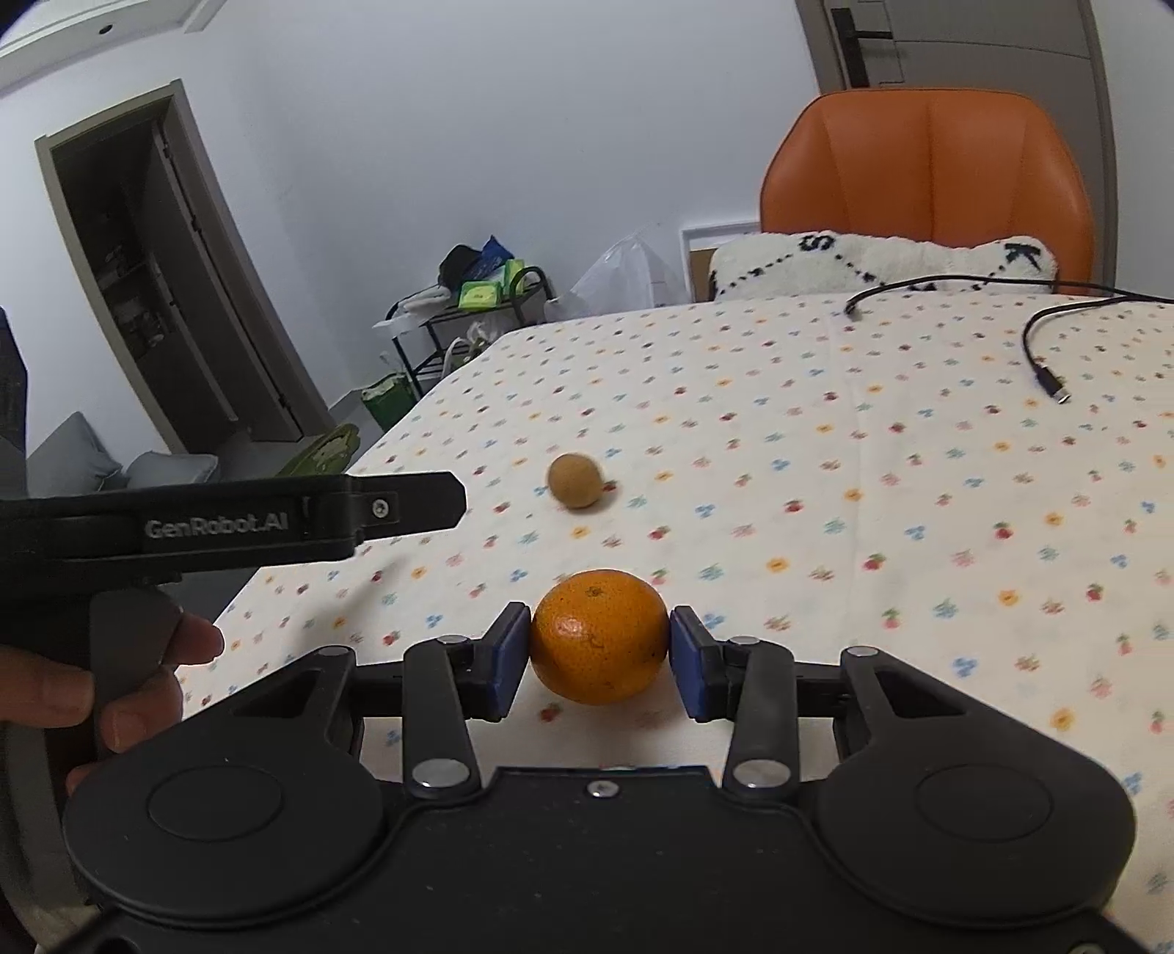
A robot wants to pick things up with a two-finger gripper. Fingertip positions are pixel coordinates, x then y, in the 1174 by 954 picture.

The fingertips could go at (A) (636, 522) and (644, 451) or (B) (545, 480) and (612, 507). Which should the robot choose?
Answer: B

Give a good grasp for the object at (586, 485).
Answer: [[533, 501], [625, 487]]

